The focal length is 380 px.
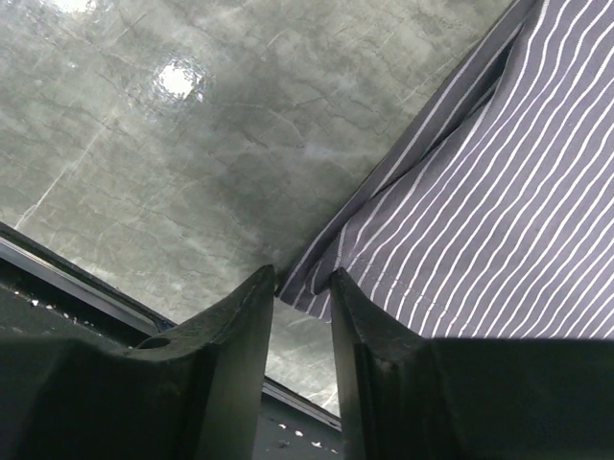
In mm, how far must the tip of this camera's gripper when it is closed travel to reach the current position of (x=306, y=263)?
5

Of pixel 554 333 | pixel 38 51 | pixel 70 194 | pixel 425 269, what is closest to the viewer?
pixel 38 51

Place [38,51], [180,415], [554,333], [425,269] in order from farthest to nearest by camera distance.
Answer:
[554,333] → [425,269] → [38,51] → [180,415]

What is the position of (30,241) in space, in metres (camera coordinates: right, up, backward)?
(-0.104, -0.005, -0.136)

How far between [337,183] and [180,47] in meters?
0.066

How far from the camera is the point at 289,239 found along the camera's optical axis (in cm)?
14.5

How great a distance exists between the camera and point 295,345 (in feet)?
0.558

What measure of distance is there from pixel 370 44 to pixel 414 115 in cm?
2.7

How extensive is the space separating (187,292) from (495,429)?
0.140m

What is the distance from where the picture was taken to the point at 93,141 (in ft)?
0.399

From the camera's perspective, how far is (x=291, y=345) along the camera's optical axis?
170mm

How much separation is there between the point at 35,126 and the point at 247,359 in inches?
3.96

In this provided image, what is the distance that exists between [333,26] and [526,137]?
79 mm

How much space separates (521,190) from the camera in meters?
0.145

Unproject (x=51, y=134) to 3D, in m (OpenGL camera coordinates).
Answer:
(-0.084, 0.030, -0.120)

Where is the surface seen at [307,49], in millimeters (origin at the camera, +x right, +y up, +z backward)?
(-2, 55, -115)

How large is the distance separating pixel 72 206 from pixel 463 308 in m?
0.163

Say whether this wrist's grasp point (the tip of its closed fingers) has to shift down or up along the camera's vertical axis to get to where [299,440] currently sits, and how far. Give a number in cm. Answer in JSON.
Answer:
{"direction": "down", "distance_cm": 9.5}

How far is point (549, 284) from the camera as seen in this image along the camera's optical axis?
0.167 m

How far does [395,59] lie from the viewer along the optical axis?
0.119 metres

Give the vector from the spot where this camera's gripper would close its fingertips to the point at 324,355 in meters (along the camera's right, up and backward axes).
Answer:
(0.010, -0.041, -0.026)

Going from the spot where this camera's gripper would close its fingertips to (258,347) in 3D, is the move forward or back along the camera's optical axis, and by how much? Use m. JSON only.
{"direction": "back", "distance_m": 0.043}

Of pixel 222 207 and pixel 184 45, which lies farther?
pixel 222 207

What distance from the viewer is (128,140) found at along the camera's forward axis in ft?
0.402

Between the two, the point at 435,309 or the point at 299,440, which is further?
the point at 299,440

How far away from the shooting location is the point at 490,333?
0.589 ft
